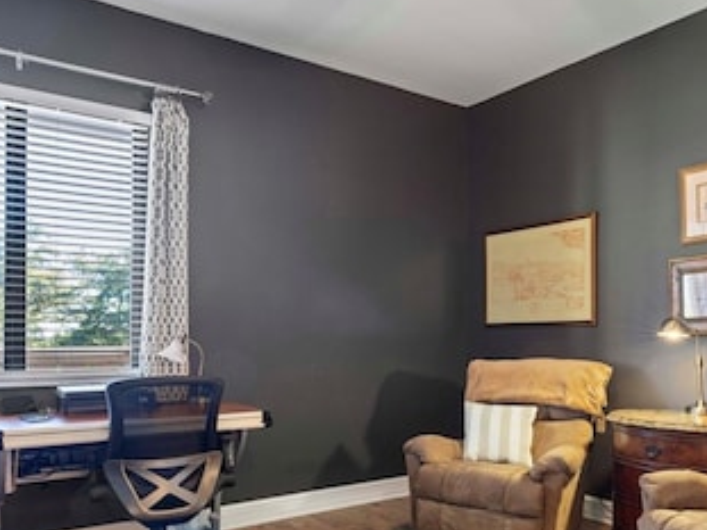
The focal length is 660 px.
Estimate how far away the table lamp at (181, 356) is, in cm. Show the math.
Edges: (156, 356), (205, 356)
Real size ≈ 25.8 cm
Size in the image = 205 - 156 = 49 px
Distance from the camera = focal length * real size / size in the image = 660 * 25.8 / 49 = 347.5 cm
